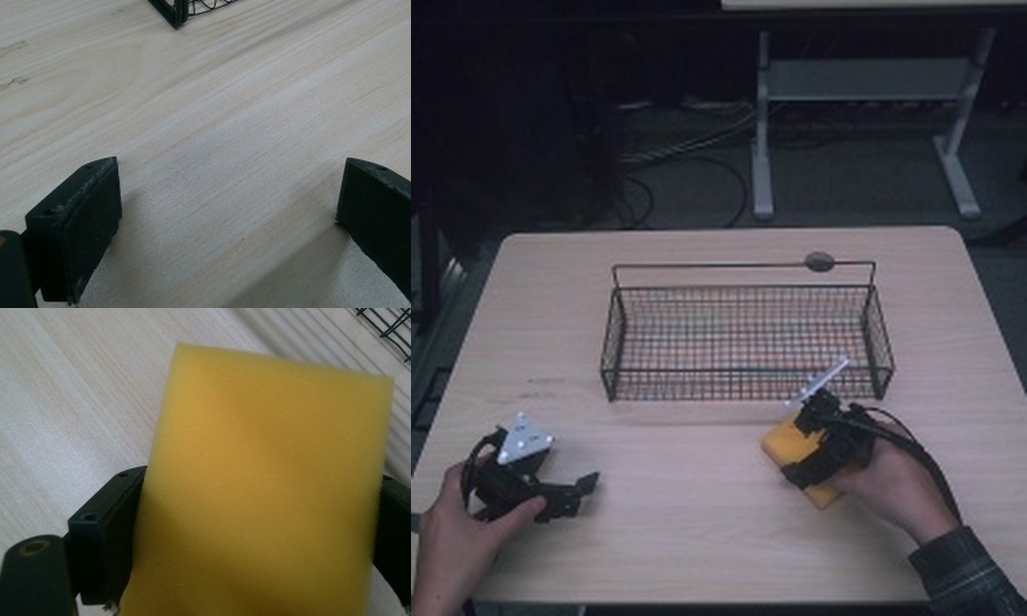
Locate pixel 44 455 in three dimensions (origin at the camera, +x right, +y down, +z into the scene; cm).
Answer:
(-6.8, -0.2, 12.0)

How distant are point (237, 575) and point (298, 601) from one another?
0.02 meters

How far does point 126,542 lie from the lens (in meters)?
0.08

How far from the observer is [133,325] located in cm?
12.4

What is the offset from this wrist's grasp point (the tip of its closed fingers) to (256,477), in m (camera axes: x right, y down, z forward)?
(-0.001, -0.004, -0.033)

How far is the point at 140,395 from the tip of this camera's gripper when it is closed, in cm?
5.7

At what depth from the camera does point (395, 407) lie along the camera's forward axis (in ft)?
0.35

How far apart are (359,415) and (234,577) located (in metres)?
0.06

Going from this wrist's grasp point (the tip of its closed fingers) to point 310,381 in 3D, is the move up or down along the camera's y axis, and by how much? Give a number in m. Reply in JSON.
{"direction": "up", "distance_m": 0.032}

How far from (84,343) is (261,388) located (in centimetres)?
8.8

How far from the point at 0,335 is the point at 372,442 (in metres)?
0.16

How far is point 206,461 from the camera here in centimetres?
8.0

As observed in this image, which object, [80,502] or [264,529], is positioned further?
[80,502]

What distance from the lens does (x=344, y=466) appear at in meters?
0.08

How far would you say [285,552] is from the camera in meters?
0.08

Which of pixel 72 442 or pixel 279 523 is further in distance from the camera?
pixel 72 442

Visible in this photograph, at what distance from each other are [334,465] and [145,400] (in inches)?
3.11

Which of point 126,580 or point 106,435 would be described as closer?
point 126,580

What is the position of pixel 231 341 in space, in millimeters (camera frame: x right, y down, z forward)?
(11, -51, 118)

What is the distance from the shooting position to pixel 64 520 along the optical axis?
0.12 m

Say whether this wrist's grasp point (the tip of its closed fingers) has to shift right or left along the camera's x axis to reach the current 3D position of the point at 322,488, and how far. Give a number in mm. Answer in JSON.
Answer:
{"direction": "right", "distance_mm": 18}

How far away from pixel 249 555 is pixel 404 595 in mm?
40

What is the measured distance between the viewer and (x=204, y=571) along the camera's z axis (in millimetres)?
79

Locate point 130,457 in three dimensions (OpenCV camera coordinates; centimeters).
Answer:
(-3.1, -0.2, 11.7)

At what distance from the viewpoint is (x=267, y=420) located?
0.08 m
